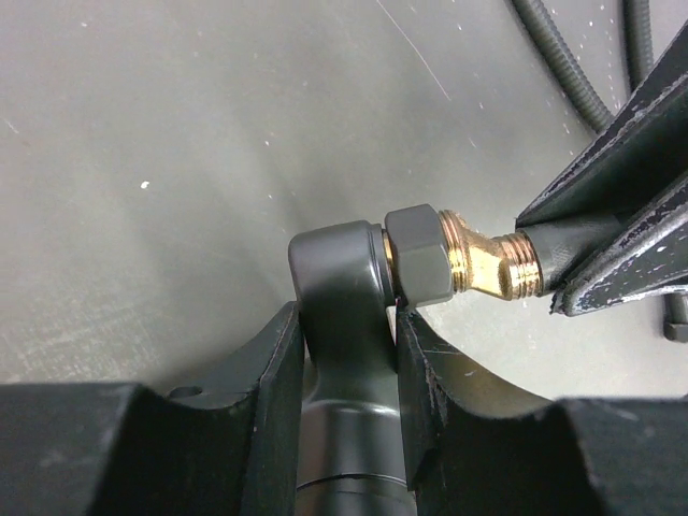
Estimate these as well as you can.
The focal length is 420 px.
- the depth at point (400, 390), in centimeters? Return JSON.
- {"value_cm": 12}
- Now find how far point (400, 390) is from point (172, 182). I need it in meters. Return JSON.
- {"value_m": 0.15}
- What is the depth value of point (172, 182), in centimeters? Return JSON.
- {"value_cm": 21}
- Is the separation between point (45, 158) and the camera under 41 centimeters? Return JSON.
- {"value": true}
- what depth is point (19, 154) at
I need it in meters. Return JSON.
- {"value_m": 0.19}
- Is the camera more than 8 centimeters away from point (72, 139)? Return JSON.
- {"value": true}
